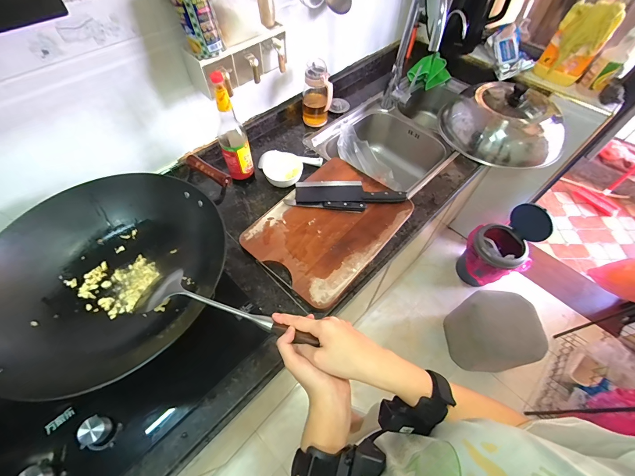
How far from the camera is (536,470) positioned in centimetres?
21.0

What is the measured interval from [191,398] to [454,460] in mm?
518

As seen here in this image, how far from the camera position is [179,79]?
0.686 meters

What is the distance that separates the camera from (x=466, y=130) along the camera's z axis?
3.211 ft

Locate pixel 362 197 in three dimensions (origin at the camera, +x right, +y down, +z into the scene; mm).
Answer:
(119, -106, 771)

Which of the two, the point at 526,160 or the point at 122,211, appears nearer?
the point at 122,211

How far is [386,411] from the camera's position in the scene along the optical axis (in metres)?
0.384

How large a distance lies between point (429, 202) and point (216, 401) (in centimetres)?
71.6

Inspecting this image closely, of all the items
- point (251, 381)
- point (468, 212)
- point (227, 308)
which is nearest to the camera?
point (227, 308)

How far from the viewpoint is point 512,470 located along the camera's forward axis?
0.707 feet

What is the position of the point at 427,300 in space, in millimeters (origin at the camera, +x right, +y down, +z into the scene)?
(571, 323, 1506)

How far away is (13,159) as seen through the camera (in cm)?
55.1

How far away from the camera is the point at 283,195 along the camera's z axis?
0.822m

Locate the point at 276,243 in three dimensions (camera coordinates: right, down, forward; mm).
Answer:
(-98, 12, 703)

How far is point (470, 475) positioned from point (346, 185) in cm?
67.0

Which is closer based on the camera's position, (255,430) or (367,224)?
(367,224)

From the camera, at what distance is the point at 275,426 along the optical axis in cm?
114.4

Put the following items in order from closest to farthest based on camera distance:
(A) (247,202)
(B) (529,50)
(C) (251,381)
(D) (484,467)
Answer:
1. (D) (484,467)
2. (C) (251,381)
3. (A) (247,202)
4. (B) (529,50)

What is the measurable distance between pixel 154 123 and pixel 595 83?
1545mm

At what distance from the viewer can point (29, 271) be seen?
1.716 feet

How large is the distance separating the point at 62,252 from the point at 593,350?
172.2 centimetres

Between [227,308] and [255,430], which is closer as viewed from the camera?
[227,308]

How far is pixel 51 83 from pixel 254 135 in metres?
0.487
